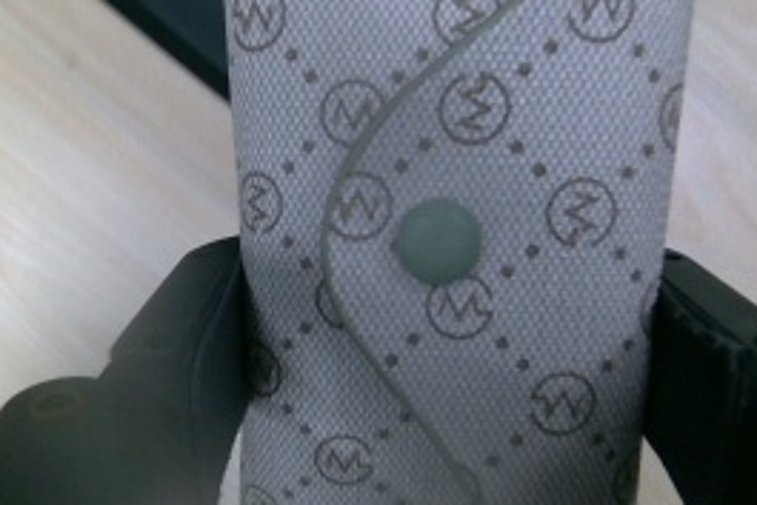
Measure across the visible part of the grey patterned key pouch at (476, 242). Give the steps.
Actual size ~ 5.3 cm
Edges: (241, 242), (661, 242)
Size in the image = 661 - 241 = 420 px
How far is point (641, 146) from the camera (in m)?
0.072
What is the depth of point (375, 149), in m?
0.073
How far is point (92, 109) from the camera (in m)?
0.217
